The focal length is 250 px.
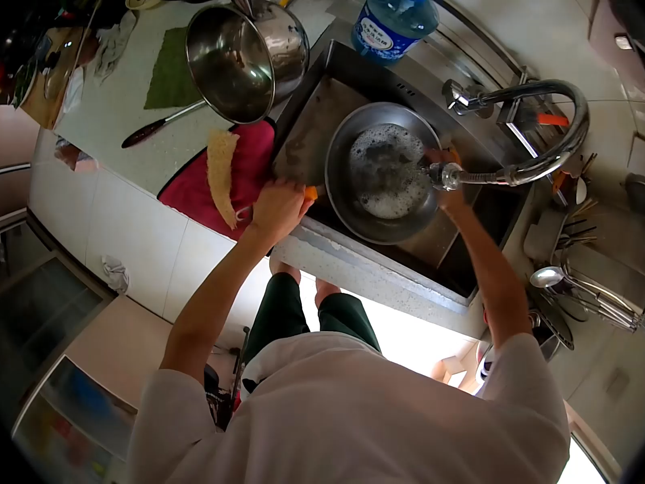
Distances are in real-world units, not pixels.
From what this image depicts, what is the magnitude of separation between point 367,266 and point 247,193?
29.5 cm

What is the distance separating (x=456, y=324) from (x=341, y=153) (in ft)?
1.863

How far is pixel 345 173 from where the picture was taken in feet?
2.003

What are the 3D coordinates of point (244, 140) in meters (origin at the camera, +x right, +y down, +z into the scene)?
(-0.149, -0.191, 0.426)

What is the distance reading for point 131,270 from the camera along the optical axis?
1257mm

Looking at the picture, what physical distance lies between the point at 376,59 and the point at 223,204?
0.428m

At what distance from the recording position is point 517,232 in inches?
21.76

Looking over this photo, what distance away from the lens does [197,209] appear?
0.445 meters

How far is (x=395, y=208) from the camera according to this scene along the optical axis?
657mm

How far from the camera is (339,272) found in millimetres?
532

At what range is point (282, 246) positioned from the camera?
0.503 m

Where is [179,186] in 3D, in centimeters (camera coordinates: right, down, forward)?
(-28.6, -10.7, 42.6)

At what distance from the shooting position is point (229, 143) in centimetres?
38.3

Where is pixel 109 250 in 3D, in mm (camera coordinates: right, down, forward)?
(-1409, 71, 1177)

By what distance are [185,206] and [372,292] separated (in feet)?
1.470

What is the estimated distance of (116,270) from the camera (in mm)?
1226

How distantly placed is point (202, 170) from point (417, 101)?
494 mm
